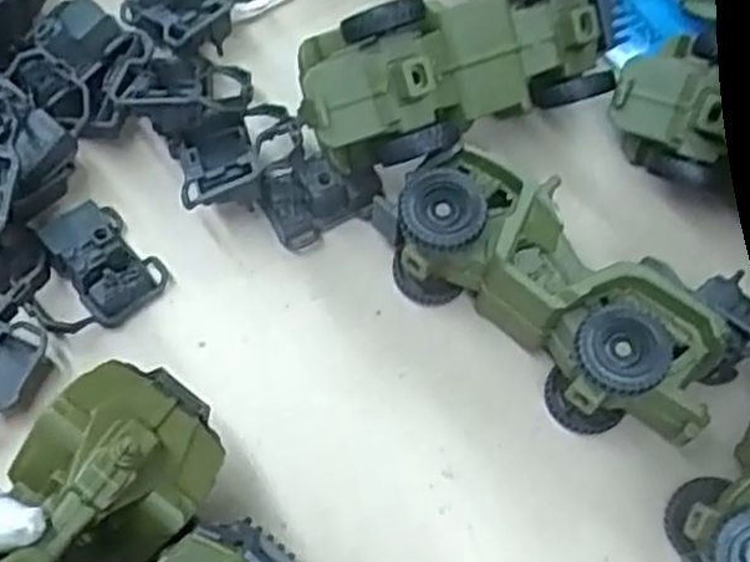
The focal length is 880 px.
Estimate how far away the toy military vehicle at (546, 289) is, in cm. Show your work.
Endpoints: (409, 175), (707, 425)
True size ≈ 21.0 cm
Size in pixels = √((707 - 409)² + (425 - 175)²) = 389 px
Distance = focal length · true size / size in pixels = 880 · 21.0 / 389 = 47.5 cm
